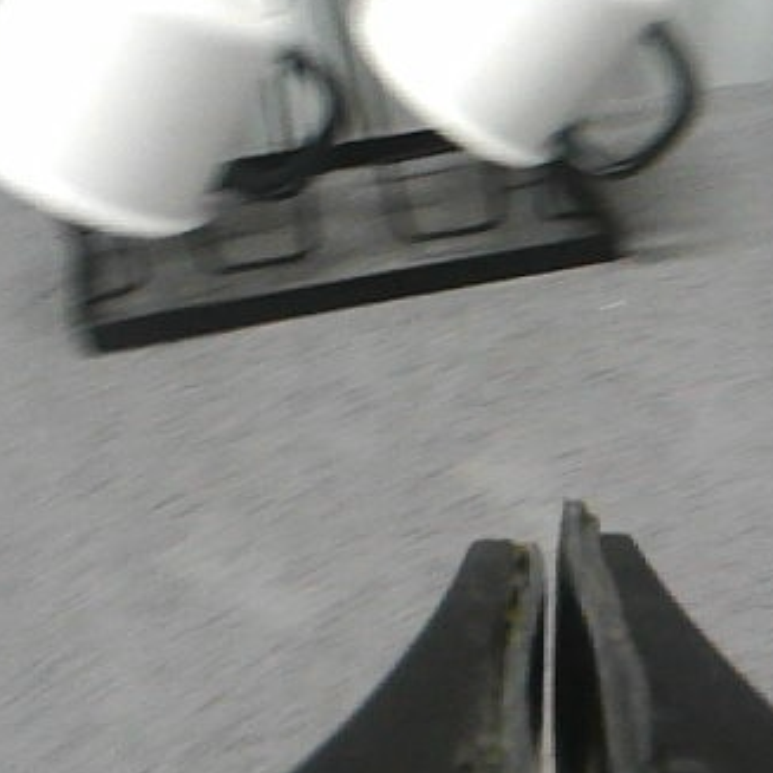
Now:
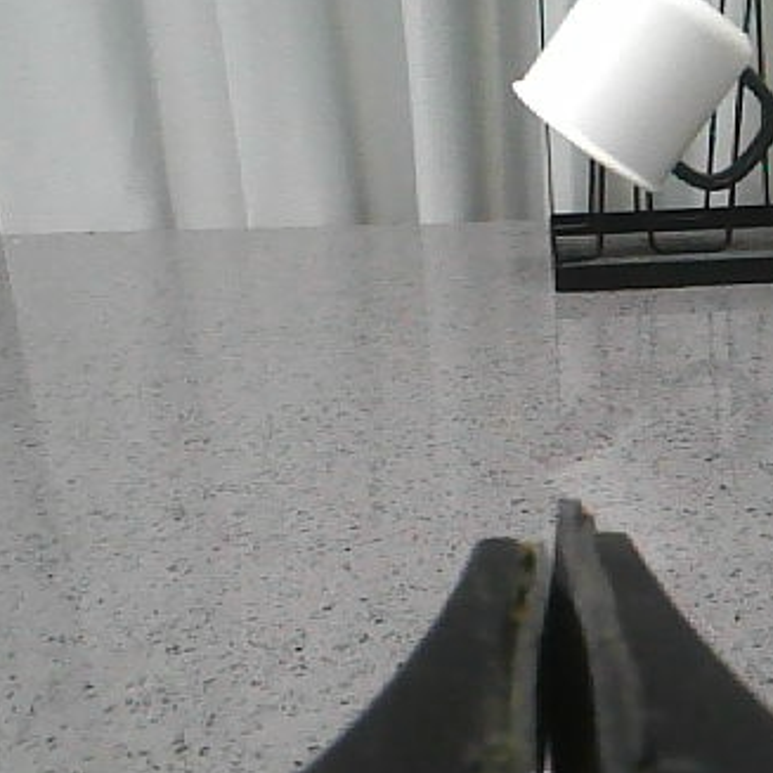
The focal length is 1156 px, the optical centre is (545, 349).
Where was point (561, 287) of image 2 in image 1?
[103, 345]
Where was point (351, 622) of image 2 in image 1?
out of view
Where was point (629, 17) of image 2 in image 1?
[102, 32]
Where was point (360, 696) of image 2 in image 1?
out of view
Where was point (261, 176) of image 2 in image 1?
out of view
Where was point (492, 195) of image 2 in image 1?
hidden
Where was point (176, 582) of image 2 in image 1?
out of view
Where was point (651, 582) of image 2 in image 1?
on the gripper
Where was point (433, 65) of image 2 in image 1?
out of view
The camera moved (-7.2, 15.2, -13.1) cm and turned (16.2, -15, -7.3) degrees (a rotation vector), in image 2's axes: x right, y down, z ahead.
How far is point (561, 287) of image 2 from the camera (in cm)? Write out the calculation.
In image 1: (103, 345)
Lens distortion: small
Without the rotation = (103, 345) rotated by (-16.2, 15, 7.3) degrees = (401, 634)
Disparity in y = 634 − 287 = 347 px
Pixels from centre = 634 − 349 = 285 px
Depth = (focal length × move down − pixels from centre × move ahead) / disparity = (1156 × 15.2 − 285 × (-13.1)) / 347 = (17571.2 − (-3733.5)) / 347 = 21304.7 / 347 = 61.4 cm
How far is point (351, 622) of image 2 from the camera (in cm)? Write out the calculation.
In image 1: out of view, so can't triangulate
Depth ≈ 31.5 cm
